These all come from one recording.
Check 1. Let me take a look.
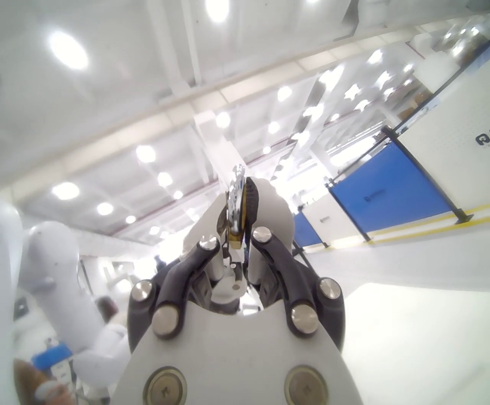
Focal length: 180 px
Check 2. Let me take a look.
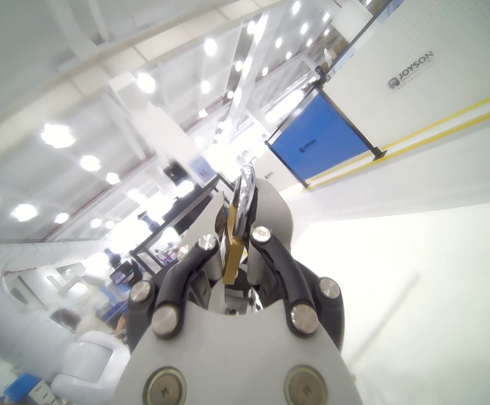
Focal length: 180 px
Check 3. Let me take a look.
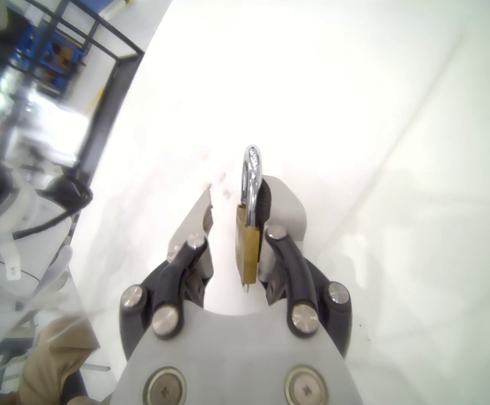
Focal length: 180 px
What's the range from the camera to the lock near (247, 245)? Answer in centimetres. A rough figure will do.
About 9 cm.
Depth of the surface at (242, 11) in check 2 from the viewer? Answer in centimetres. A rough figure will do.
About 320 cm.
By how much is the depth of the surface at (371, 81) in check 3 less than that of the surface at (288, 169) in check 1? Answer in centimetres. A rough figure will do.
650 cm.
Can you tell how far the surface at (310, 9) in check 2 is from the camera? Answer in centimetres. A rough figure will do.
About 451 cm.
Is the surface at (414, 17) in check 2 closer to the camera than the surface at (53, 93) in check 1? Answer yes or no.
Yes.
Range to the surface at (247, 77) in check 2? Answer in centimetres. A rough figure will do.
About 501 cm.
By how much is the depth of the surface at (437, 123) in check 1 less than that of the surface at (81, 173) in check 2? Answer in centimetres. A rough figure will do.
245 cm.
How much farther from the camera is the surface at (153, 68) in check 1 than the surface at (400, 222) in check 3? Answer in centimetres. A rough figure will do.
268 cm.
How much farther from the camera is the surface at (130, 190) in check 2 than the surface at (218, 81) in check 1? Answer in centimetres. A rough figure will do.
203 cm.
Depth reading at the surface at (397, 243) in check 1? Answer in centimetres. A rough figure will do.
About 221 cm.
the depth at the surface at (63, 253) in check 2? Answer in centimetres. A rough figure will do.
About 454 cm.
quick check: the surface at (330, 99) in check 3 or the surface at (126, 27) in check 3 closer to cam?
The surface at (330, 99) in check 3.
